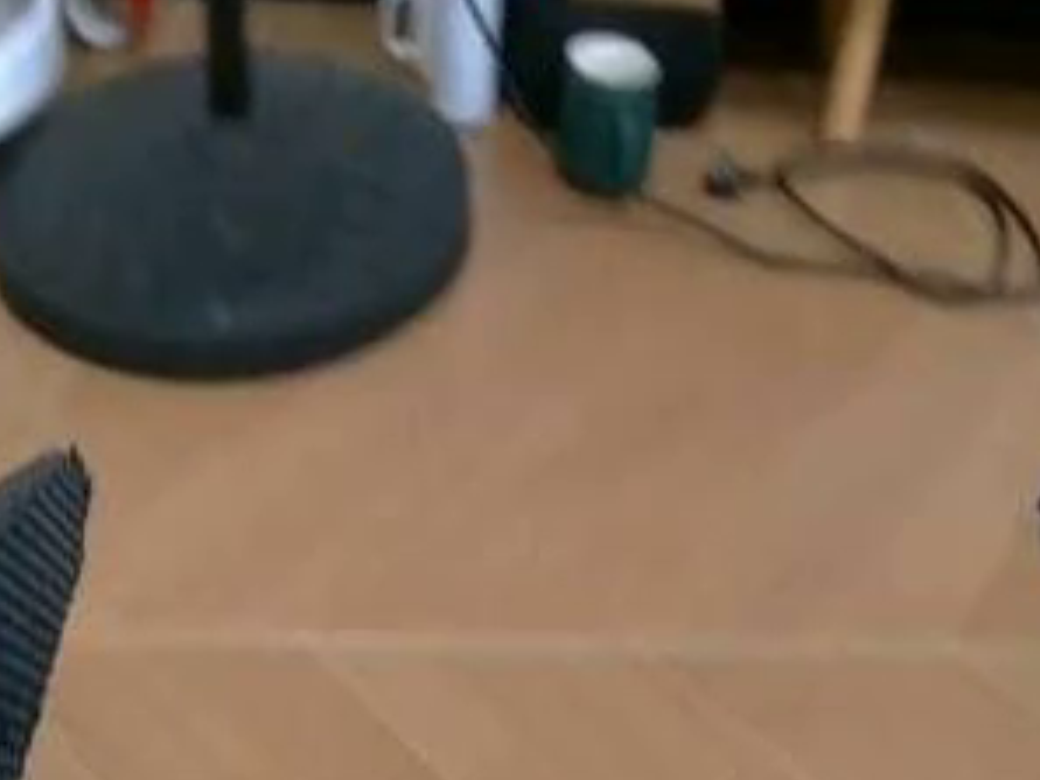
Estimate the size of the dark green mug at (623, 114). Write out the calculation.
Actual span ≈ 8.6 cm
Edge pixels: (563, 109), (657, 118)
Span in pixels = √((657 − 563)² + (118 − 109)²) = 94 px
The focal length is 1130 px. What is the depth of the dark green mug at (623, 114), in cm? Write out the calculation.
Distance from the camera = focal length × actual span ÷ span in pixels = 1130 × 8.6 ÷ 94 = 103.4 cm
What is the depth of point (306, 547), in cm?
74.9
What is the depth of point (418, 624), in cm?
71.0
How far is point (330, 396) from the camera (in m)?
0.857
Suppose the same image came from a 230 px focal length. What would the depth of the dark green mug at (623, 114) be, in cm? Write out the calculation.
Distance from the camera = focal length × actual span ÷ span in pixels = 230 × 8.6 ÷ 94 = 21.0 cm
